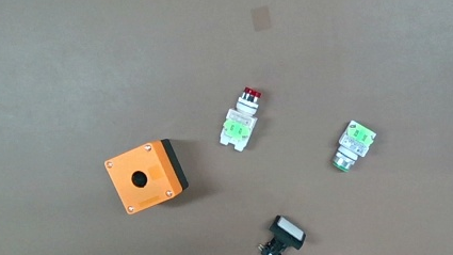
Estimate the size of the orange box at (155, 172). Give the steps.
True size: about 8.9 cm
Edges: (116, 189), (179, 162)
Apparent size = sqrt((179 - 116)^2 + (189 - 162)^2) = 69 px
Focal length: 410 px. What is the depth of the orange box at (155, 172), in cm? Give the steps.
Distance = focal length * true size / apparent size = 410 * 8.9 / 69 = 52.9 cm
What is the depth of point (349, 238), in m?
0.590
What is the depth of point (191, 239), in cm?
60.9
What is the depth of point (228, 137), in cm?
55.6
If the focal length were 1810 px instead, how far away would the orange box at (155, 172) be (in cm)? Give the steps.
Distance = focal length * true size / apparent size = 1810 * 8.9 / 69 = 233.5 cm
